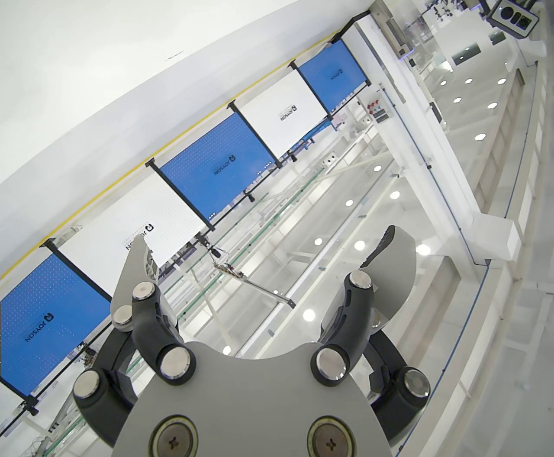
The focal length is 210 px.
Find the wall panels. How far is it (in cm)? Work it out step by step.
Location: (216, 168)
Opposite edges: (184, 194), (255, 136)
Apparent size = √((255 − 184)² + (194 − 136)²) = 92 px
Physical size ≈ 109.7 cm
Depth = focal length × physical size / apparent size = 210 × 109.7 / 92 = 250.4 cm
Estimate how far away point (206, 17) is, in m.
0.28
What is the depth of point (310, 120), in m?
2.77
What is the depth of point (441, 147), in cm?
288.8
